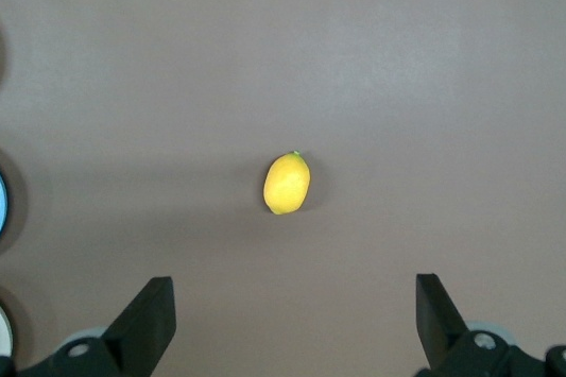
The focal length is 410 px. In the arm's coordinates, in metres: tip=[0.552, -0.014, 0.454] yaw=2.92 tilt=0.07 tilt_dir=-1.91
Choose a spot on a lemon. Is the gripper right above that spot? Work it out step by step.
Lemon: pixel (286, 185)
Spot straight below the gripper: (311, 155)
Gap right in the picture ≈ -0.034 m
Gap up in the picture ≈ -0.032 m
Picture right, in the arm's axes = (cos(yaw), sin(yaw)) = (cos(2.92), sin(2.92)) = (-0.976, 0.220)
Picture up, in the arm's axes = (-sin(yaw), cos(yaw)) = (-0.220, -0.976)
Move = gap right × picture right + gap up × picture up = -0.034 × (-0.976, 0.220) + (-0.032) × (-0.220, -0.976) = (0.040, 0.024) m
New position = tip + move = (0.552, -0.014) + (0.040, 0.024) = (0.592, 0.010) m
Length of the move = √(0.040² + 0.024²) = 0.047 m
Lined up (within 0.02 m)? 0.047 ≥ 0.02, so no
